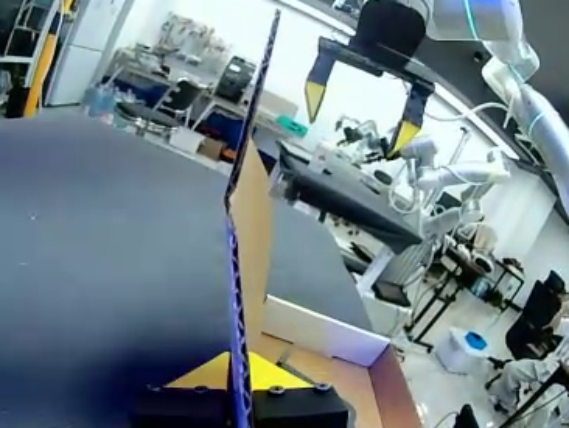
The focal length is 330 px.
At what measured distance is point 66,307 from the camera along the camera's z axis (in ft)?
0.626

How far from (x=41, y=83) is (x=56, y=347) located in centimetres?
102.1

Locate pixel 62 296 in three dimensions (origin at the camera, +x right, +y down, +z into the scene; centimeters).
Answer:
(-16.3, 6.0, 19.7)

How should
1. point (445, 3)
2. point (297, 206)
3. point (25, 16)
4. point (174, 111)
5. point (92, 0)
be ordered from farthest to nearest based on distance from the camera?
point (92, 0) → point (25, 16) → point (174, 111) → point (297, 206) → point (445, 3)

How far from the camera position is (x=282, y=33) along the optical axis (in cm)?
434.3

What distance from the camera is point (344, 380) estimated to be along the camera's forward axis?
0.271 metres

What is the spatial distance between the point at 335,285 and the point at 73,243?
347 mm

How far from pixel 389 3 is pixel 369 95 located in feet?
15.942

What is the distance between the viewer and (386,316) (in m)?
1.824

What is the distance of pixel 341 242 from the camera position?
2355mm

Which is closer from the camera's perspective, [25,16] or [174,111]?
[174,111]

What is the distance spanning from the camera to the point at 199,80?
4401 millimetres

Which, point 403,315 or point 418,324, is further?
point 418,324

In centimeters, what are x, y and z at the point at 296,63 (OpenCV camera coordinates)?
(22.3, -222.0, 449.2)

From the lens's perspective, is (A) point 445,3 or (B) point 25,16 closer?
(A) point 445,3

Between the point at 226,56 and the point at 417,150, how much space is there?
12.642ft

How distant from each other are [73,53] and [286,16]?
2.993 metres

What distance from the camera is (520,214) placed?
532.1 centimetres

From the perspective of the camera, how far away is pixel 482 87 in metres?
4.308

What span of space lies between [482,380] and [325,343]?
2935mm

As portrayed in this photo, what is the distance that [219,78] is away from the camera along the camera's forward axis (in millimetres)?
4143

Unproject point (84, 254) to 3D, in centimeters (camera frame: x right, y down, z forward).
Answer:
(-17.7, 3.4, 25.3)

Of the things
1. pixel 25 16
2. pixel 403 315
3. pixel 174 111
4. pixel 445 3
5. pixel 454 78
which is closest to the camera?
pixel 445 3
